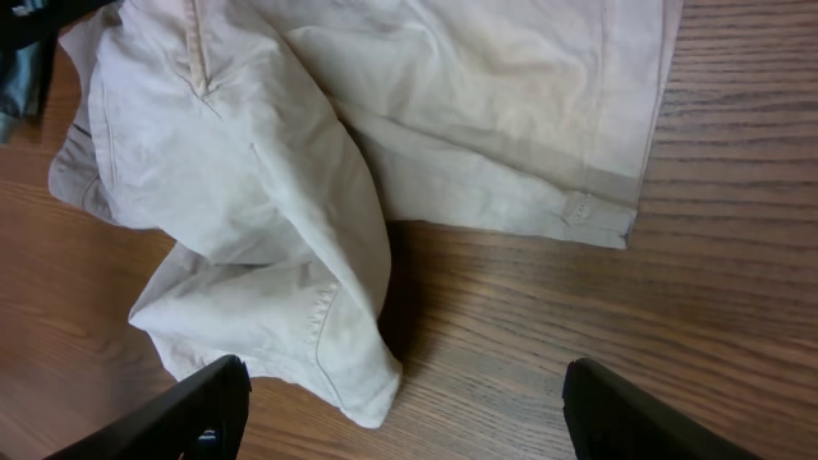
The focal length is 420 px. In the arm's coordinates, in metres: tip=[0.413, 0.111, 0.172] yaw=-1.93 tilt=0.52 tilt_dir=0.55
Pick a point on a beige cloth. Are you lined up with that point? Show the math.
Beige cloth: at (492, 93)
Spot straight below the gripper: (525, 253)
Gap right in the image ≈ -0.023 m
Gap up in the image ≈ 0.097 m
Image right, in the arm's axes = (cos(yaw), sin(yaw)) = (cos(-1.93), sin(-1.93)) = (-0.352, -0.936)
Image up, in the arm's axes = (-sin(yaw), cos(yaw)) = (0.936, -0.352)
Move = gap right * image right + gap up * image up = -0.023 * (-0.352, -0.936) + 0.097 * (0.936, -0.352) = (0.099, -0.013) m
New position = tip + move = (0.413, 0.111) + (0.099, -0.013) = (0.512, 0.098) m
Length of the move = sqrt(0.099^2 + (-0.013)^2) = 0.100 m
Lined up (within 0.02 m)? 0.100 >= 0.02, so no
